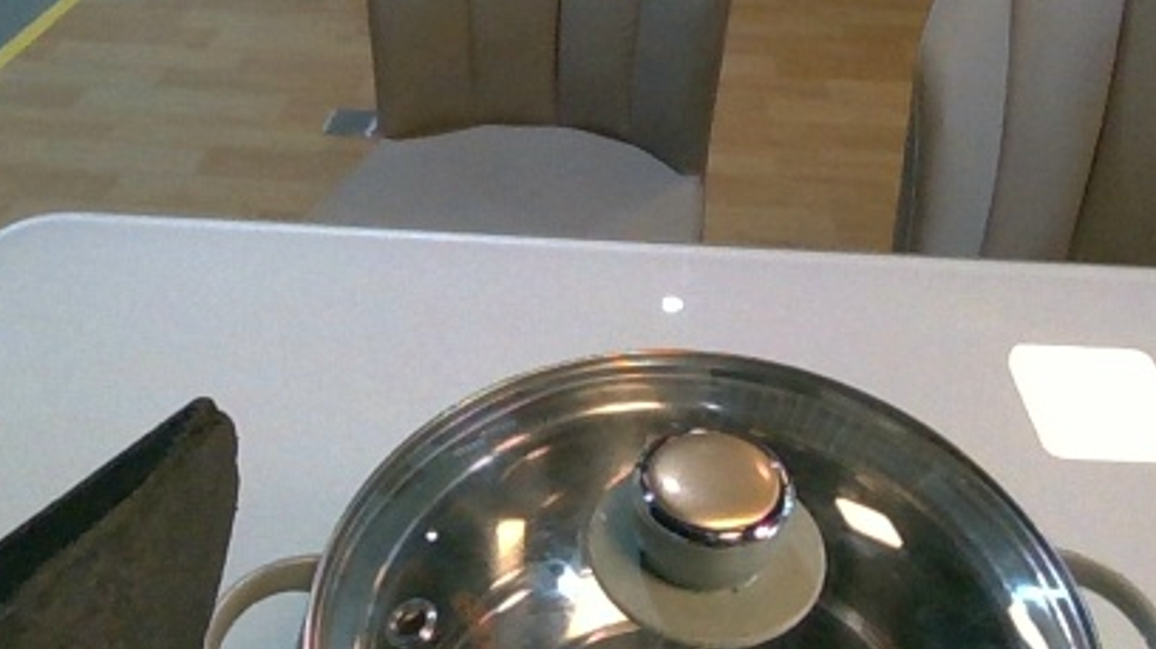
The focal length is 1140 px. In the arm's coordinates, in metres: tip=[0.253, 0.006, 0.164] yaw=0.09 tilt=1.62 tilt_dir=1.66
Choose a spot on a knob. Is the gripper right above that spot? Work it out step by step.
Knob: pixel (709, 494)
Going straight down, the gripper lands: below the picture
Offset right in the picture ≈ 0.029 m
Offset up in the picture ≈ 0.160 m
Picture right, in the arm's axes = (cos(yaw), sin(yaw)) = (cos(0.09), sin(0.09)) = (0.996, 0.090)
Picture up, in the arm's axes = (-sin(yaw), cos(yaw)) = (-0.090, 0.996)
Move = offset right * picture right + offset up * picture up = 0.029 * (0.996, 0.090) + 0.160 * (-0.090, 0.996) = (0.014, 0.162) m
New position = tip + move = (0.253, 0.006) + (0.014, 0.162) = (0.267, 0.168) m
Distance to move = sqrt(0.014^2 + 0.162^2) = 0.163 m
Lined up (within 0.02 m)? 0.163 >= 0.02, so no
